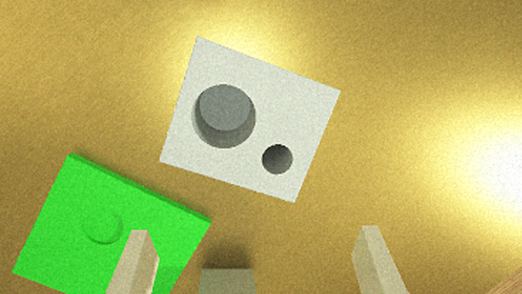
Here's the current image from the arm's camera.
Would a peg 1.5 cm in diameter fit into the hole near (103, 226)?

Yes

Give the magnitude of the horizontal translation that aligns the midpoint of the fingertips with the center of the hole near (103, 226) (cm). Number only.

11.9

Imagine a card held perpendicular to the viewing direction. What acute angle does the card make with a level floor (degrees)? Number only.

16

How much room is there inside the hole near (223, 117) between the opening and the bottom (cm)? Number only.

5.0

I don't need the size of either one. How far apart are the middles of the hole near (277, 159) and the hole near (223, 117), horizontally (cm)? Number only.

3.9

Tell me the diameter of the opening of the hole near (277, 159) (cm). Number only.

1.8

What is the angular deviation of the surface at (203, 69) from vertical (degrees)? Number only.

90

